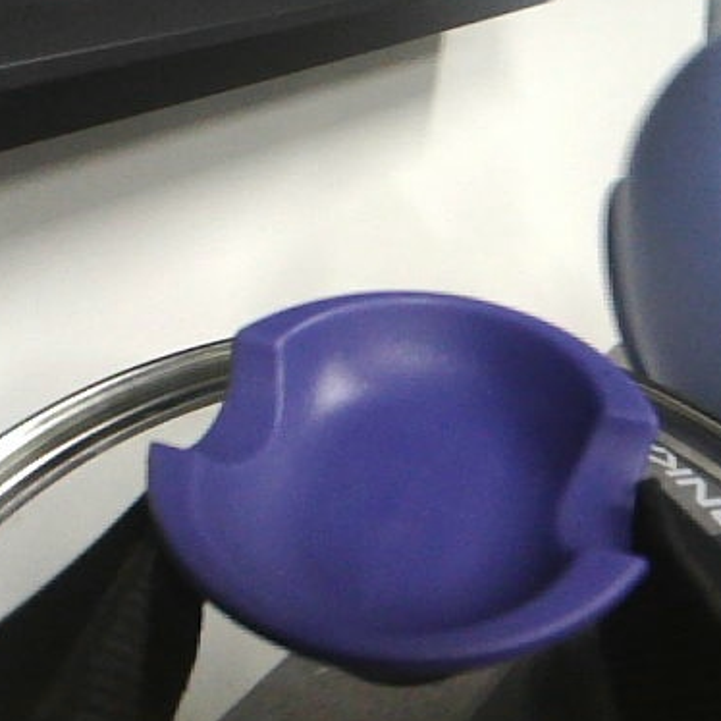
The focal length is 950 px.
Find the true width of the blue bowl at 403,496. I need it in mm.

The span of the blue bowl at 403,496 from edge to edge is 53 mm.

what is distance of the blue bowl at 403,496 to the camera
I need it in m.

From the viewpoint of this photo, the blue bowl at 403,496 is 0.113 m away.

